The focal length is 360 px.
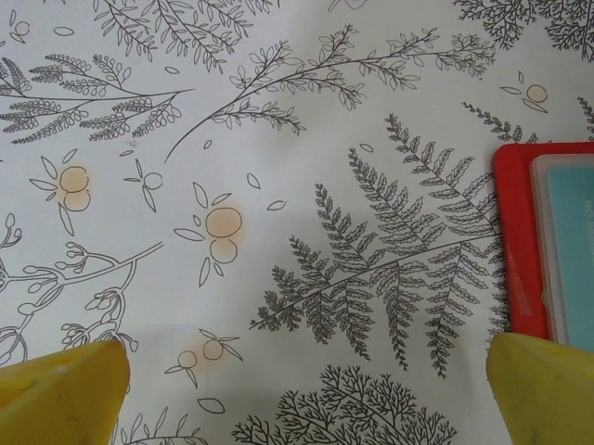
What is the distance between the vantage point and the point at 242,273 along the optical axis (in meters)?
0.12

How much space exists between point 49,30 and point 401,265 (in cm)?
16.3

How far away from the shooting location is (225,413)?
0.386ft

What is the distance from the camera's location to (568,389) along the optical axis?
0.219 ft

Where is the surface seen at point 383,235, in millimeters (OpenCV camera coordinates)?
(29, 4, 127)

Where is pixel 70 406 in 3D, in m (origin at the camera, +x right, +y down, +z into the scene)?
(-0.047, 0.037, 0.073)

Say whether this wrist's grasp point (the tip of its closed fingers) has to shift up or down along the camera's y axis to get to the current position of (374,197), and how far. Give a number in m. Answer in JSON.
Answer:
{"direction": "up", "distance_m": 0.043}

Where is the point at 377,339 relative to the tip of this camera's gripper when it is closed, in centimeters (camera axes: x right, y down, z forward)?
(2.4, 0.5, 2.7)

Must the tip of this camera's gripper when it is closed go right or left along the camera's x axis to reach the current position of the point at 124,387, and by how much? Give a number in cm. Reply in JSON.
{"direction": "left", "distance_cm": 4.7}

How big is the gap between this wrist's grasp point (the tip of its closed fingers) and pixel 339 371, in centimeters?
3.2

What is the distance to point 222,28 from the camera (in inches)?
5.55

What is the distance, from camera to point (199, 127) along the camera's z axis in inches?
5.28

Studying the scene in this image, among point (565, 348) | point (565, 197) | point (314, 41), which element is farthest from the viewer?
point (314, 41)

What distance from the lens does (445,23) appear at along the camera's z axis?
14.0 cm

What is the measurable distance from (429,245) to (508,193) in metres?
0.03

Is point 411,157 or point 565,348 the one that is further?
point 411,157

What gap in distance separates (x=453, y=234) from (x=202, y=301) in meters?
0.09

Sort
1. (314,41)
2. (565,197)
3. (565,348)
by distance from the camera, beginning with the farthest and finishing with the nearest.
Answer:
(314,41)
(565,197)
(565,348)

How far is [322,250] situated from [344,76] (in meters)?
0.07

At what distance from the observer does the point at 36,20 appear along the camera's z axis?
143 mm

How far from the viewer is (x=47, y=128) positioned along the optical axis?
0.14m

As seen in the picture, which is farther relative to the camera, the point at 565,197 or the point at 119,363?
the point at 565,197

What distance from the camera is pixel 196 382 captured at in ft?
0.39

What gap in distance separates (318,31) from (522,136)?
8.7 centimetres

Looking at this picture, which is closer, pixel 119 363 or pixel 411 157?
pixel 119 363

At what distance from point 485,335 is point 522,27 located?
0.12 m

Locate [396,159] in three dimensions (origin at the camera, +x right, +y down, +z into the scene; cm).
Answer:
(3.5, -2.3, 13.1)
